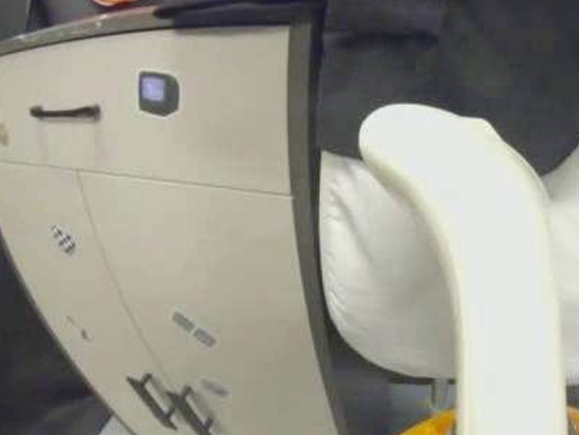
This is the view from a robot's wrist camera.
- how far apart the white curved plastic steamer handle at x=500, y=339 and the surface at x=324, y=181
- about 19.8 cm
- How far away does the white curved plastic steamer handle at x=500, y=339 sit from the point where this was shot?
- about 10.4 cm
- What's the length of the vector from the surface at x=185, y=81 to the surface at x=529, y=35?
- about 24.2 cm
